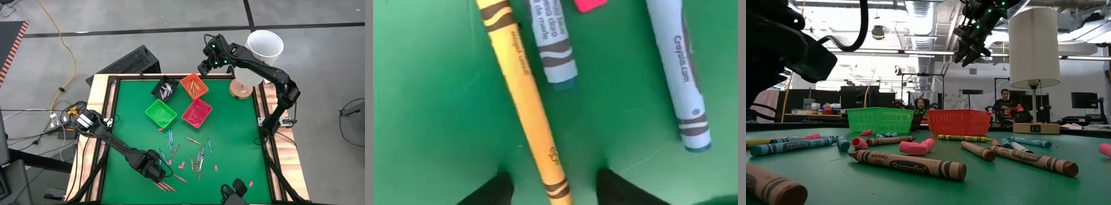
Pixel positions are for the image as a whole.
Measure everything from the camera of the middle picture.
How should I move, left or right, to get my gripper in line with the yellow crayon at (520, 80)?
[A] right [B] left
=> [B]
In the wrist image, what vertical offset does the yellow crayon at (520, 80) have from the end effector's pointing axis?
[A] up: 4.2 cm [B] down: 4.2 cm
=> [A]
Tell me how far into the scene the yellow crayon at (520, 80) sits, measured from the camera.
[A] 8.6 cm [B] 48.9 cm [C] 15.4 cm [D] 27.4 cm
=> [A]
